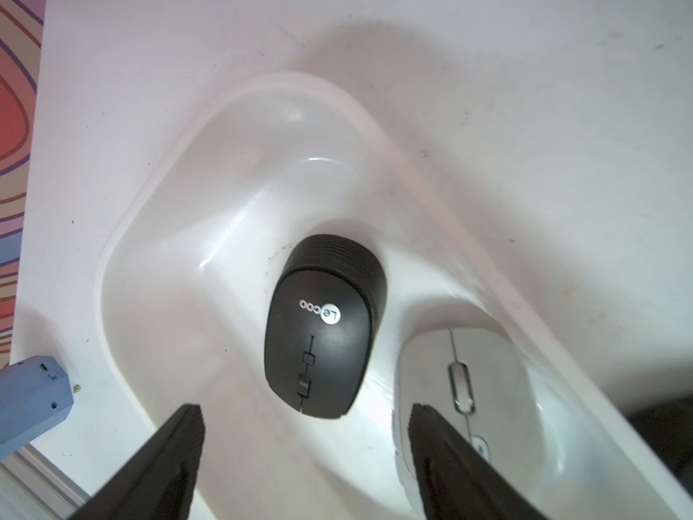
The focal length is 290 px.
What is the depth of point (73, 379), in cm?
25.9
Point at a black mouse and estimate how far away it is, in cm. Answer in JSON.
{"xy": [321, 325], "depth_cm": 14.8}
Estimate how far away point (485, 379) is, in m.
0.127
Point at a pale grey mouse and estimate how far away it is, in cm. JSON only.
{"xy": [463, 385], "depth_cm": 12.9}
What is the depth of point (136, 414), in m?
0.240
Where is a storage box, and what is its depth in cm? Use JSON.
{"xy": [155, 190], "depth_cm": 13.4}
